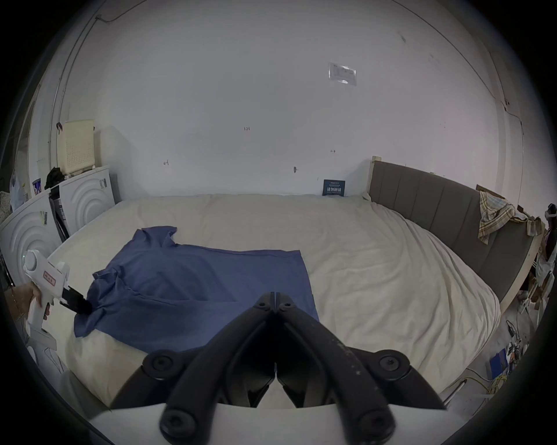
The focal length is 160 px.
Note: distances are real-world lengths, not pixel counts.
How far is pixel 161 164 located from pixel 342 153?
4.552ft

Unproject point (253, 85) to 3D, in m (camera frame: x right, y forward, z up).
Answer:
(-0.174, 0.851, 0.935)

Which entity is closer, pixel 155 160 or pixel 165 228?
pixel 165 228

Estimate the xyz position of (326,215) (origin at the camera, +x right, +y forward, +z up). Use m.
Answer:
(0.234, 0.790, 0.040)

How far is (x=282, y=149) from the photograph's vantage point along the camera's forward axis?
3.481 ft

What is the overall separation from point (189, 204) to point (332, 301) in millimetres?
902

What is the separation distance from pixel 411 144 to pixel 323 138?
2.891 feet

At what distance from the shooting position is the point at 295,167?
3.666 feet

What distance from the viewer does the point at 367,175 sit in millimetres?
1162

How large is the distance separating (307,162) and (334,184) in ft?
0.894

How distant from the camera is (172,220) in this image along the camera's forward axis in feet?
2.187

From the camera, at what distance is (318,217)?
0.757 meters

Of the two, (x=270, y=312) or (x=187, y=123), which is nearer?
(x=270, y=312)

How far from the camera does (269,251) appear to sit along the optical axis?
1.639ft

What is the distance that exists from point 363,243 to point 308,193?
72.4 cm

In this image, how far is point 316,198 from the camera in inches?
41.27

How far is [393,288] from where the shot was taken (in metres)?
0.352

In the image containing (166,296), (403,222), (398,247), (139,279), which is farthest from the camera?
(403,222)

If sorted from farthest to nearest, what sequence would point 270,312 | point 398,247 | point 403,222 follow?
1. point 403,222
2. point 398,247
3. point 270,312

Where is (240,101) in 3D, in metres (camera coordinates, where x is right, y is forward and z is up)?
(-0.262, 0.896, 0.825)

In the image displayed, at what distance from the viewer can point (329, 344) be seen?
0.054 meters

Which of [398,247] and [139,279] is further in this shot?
[398,247]

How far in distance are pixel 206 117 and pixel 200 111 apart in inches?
3.03
